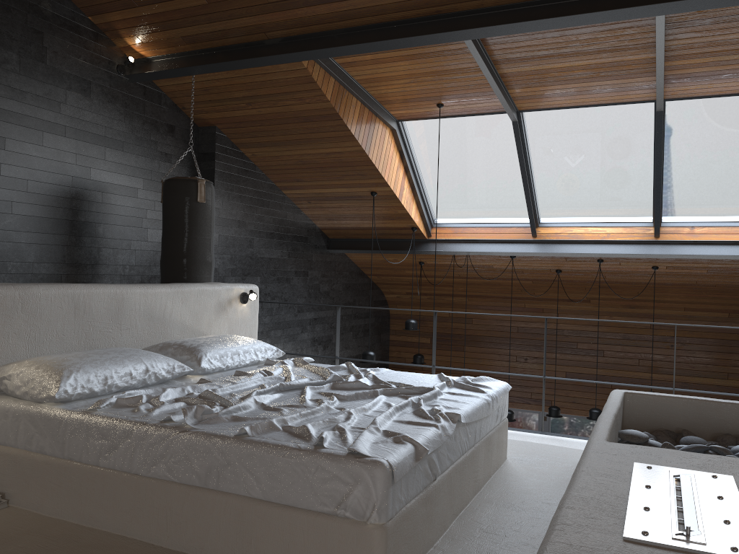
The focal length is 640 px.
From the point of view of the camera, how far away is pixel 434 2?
4.30 m

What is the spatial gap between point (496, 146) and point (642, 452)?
5.01 metres

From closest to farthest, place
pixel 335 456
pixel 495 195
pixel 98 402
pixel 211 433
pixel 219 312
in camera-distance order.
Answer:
pixel 335 456 → pixel 211 433 → pixel 98 402 → pixel 219 312 → pixel 495 195

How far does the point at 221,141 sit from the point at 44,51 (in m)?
1.95

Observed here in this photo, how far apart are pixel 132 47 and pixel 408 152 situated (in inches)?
122

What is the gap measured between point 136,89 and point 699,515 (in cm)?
538

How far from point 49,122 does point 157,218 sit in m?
1.35

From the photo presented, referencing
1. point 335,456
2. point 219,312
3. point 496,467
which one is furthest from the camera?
point 219,312

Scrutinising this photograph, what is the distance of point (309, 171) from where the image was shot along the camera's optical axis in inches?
271

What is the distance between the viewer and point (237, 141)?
6554 millimetres

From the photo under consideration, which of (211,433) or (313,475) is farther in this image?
(211,433)

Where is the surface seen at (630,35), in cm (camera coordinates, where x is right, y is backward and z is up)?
(193, -474, 178)

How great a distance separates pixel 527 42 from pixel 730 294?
15.9 feet

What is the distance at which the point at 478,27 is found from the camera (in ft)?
13.8

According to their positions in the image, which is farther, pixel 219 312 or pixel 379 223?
pixel 379 223

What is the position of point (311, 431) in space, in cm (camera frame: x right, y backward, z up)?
(-21, -226, -55)

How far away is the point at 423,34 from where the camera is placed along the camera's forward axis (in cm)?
443

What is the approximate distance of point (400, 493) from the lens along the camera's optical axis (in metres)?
2.09

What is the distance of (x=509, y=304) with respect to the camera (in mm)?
9570

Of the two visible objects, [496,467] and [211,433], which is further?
[496,467]

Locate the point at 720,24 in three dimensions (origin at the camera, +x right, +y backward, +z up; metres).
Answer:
(2.46, -4.48, 1.76)

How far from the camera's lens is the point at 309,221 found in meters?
8.07

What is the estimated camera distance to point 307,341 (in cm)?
812
